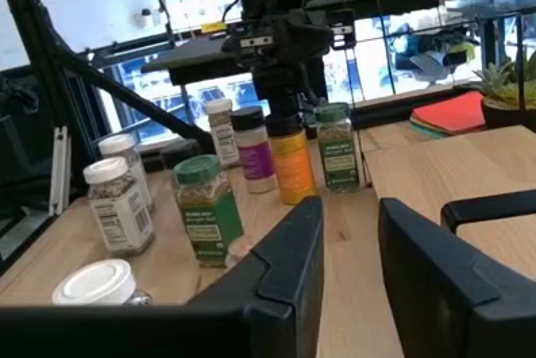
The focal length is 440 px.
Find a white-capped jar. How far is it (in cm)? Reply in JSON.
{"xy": [119, 207], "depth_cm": 47.9}
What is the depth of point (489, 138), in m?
0.502
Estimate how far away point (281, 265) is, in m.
0.070
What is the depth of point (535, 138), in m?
0.479
